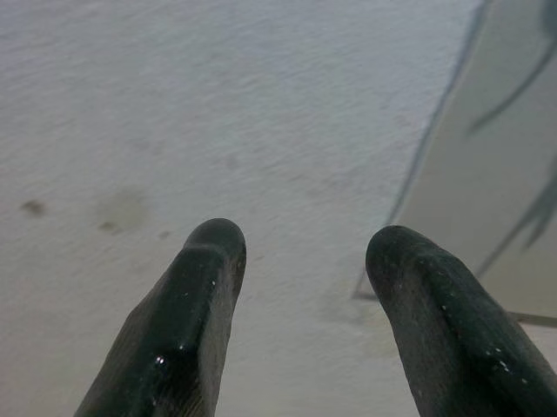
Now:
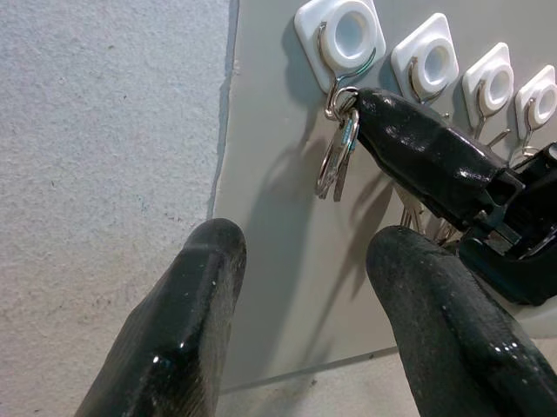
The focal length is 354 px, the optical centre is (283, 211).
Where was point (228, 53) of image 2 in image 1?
out of view
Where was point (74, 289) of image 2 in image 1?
[336, 161]
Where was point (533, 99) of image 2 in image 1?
out of view
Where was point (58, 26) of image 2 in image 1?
out of view
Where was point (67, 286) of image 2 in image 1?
[332, 156]
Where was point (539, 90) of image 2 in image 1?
out of view
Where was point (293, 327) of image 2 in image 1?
[484, 262]
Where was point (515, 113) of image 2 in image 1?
out of view
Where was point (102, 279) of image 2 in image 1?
[357, 159]
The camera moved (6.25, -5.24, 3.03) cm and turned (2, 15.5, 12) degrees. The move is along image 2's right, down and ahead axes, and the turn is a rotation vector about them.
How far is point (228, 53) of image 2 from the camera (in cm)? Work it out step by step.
Match in image 1: out of view, so can't triangulate
Estimated depth ≈ 14.6 cm
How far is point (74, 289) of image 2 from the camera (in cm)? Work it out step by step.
Match in image 1: (336, 161)
Lens distortion: small
Without the rotation = (336, 161) rotated by (-2, -15.5, -12) degrees = (230, 174)
Parallax in x = 230 - 74 = 156 px
Pixels from centre = 230 - 283 = -53 px
Depth = (focal length * move right - pixels from centre * move ahead) / parallax = (354 * 6.25 - (-53) * 3.03) / 156 = (2212.5 - (-160.59)) / 156 = 2373.09 / 156 = 15.2 cm
